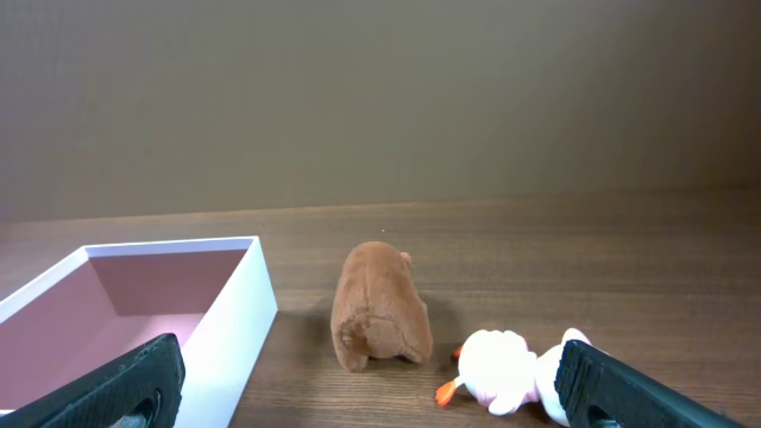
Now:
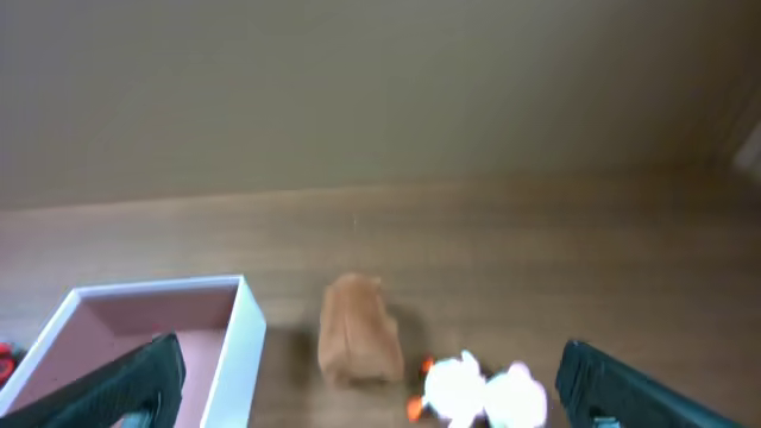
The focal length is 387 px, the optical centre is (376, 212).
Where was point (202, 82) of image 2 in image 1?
[246, 89]
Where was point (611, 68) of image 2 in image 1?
[649, 76]
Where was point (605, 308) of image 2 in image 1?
[680, 304]
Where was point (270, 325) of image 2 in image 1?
[282, 310]
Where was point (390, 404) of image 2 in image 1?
[415, 390]
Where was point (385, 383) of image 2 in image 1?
[410, 366]
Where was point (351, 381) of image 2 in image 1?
[368, 360]
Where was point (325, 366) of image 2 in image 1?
[337, 331]
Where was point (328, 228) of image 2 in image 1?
[355, 234]
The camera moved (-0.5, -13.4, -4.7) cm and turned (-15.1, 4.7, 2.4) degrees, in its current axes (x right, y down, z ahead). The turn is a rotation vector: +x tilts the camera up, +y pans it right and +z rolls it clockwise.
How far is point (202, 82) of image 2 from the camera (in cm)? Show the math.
Same point in image 1: (246, 89)
Lens distortion: small
Without the rotation = (246, 89) rotated by (15.1, -4.7, -2.4) degrees = (181, -36)
Shift in y = -36 - 82 = -118 px
Pixels from centre = -36 - 212 = -248 px
Depth = (focal length × move down - pixels from centre × move ahead) / shift = (387 × (-13.4) - (-248) × (-4.7)) / (-118) = (-5185.8 - 1165.6) / (-118) = -6351.4 / (-118) = 53.8 cm
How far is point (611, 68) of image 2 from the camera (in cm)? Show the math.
Same point in image 1: (649, 76)
Lens distortion: small
Without the rotation = (649, 76) rotated by (15.1, -4.7, -2.4) degrees = (630, -54)
Shift in y = -54 - 68 = -122 px
Pixels from centre = -54 - 212 = -266 px
Depth = (focal length × move down - pixels from centre × move ahead) / shift = (387 × (-13.4) - (-266) × (-4.7)) / (-122) = (-5185.8 - 1250.2) / (-122) = -6436 / (-122) = 52.8 cm
